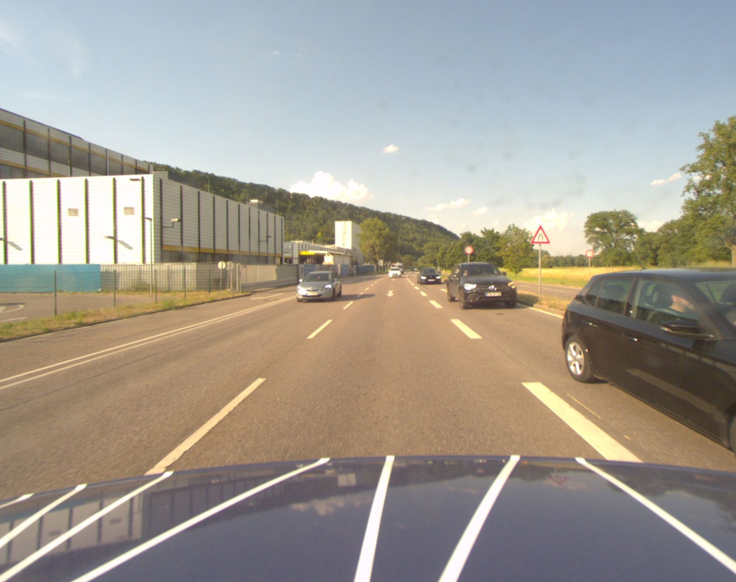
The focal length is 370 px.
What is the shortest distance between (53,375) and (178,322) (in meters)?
6.14

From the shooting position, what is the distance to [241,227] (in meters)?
43.6

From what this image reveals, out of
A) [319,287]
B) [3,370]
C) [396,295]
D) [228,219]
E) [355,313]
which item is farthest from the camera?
[228,219]

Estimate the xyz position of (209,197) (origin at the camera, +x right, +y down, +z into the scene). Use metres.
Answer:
(-15.75, -9.34, 37.47)

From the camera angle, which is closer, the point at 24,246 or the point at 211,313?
the point at 211,313

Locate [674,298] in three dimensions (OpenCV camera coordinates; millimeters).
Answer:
(2935, 71, 3362)

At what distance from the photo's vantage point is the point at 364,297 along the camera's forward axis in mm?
20692

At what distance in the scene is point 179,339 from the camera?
9.68 metres

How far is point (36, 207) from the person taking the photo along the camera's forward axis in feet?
105

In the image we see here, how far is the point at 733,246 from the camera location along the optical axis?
2917 inches

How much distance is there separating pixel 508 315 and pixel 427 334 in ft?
13.6

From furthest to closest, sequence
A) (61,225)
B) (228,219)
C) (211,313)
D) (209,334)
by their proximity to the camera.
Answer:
1. (228,219)
2. (61,225)
3. (211,313)
4. (209,334)

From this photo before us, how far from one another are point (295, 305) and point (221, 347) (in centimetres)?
905

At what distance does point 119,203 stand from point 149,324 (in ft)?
78.3

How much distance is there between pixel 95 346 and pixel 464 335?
8697mm

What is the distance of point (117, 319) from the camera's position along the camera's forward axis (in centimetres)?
1330

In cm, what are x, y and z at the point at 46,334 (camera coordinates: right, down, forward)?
(-855, 113, 1051)

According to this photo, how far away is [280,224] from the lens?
5432 centimetres

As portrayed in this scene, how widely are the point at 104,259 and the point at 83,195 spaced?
17.9ft

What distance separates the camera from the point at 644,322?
12.3ft

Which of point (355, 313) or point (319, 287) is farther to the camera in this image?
point (319, 287)

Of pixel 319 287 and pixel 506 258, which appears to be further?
pixel 506 258

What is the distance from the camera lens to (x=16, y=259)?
32.8 m
